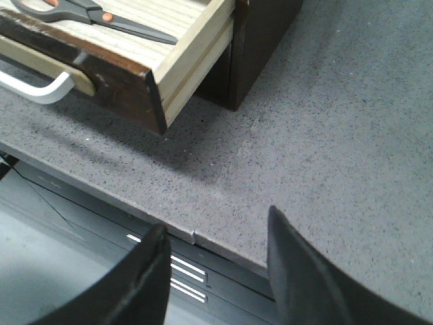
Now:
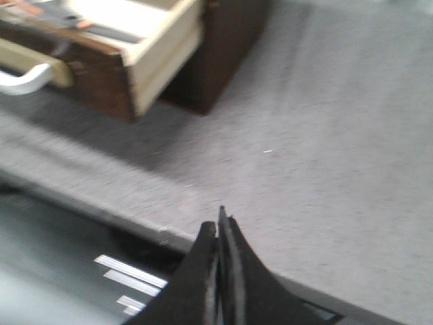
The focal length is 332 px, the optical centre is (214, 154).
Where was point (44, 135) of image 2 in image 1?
[72, 126]
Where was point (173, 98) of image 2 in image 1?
[204, 91]
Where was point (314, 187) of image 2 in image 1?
[349, 199]
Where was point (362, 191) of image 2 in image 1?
[400, 206]
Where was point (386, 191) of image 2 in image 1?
[427, 207]
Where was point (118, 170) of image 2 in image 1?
[145, 168]
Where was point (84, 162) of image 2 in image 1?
[111, 158]
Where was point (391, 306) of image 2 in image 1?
out of view
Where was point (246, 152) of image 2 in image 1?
[278, 154]
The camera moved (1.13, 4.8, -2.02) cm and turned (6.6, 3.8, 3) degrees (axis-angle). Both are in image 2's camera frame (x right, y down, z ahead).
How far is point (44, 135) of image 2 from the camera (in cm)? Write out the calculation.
In image 1: (72, 126)
Lens distortion: small
Corrected for the turn = (72, 126) rotated by (-6.6, -3.8, -3) degrees = (45, 172)
Shift in y = 172 - 135 = 37 px
Pixels from centre = 172 - 154 = 18 px
Depth = (focal length * move down - pixels from centre * move ahead) / shift = (332 * 4.8 - 18 * (-2.02)) / 37 = (1593.6 - (-36.36)) / 37 = 1629.96 / 37 = 44.1 cm
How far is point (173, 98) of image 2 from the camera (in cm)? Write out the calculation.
In image 1: (204, 91)
Lens distortion: small
Corrected for the turn = (204, 91) rotated by (-6.6, -3.8, -3) degrees = (180, 131)
Shift in y = 131 - 98 = 33 px
Pixels from centre = 131 - 154 = -23 px
Depth = (focal length * move down - pixels from centre * move ahead) / shift = (332 * 4.8 - (-23) * (-2.02)) / 33 = (1593.6 - 46.46) / 33 = 1547.14 / 33 = 46.9 cm
